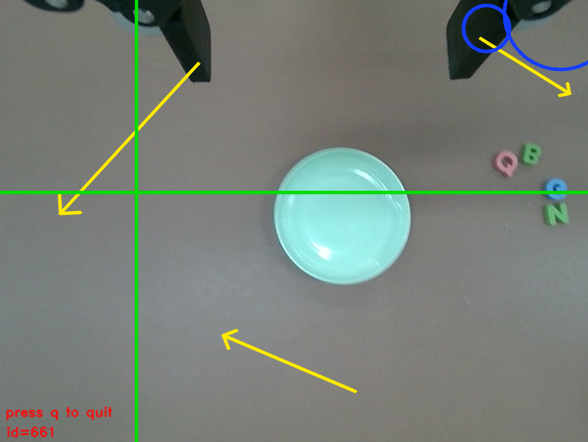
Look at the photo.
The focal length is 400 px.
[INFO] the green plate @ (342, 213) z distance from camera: 60.6 cm
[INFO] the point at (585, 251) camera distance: 60.4 cm
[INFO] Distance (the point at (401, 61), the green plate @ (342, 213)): 26.2 cm
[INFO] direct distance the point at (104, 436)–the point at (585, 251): 77.2 cm
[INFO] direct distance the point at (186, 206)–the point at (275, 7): 34.7 cm
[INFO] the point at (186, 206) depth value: 61.3 cm
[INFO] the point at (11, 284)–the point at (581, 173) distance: 88.7 cm
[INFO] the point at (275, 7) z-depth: 64.0 cm
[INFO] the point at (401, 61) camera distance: 63.2 cm
